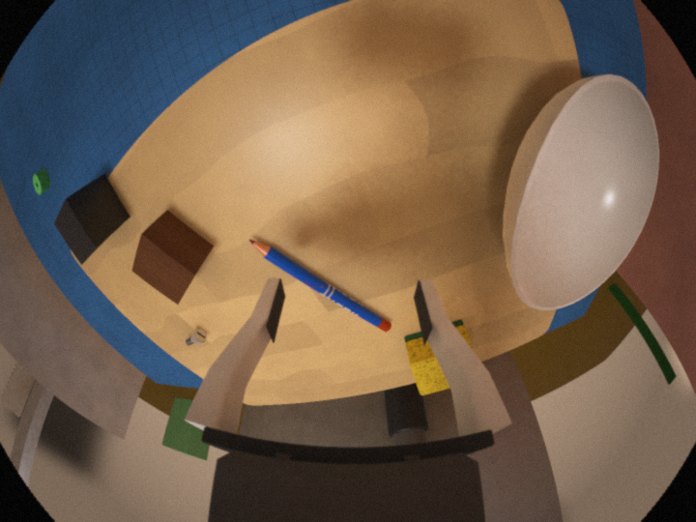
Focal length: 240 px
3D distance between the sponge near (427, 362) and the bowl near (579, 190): 190 millimetres.
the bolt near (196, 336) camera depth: 199 millimetres.
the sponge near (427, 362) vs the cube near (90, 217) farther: The sponge.
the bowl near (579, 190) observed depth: 121 millimetres.
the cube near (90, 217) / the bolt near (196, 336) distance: 148 millimetres.
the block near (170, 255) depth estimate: 118 millimetres.
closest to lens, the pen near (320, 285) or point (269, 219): Point (269, 219).
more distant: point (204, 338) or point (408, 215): Point (204, 338).
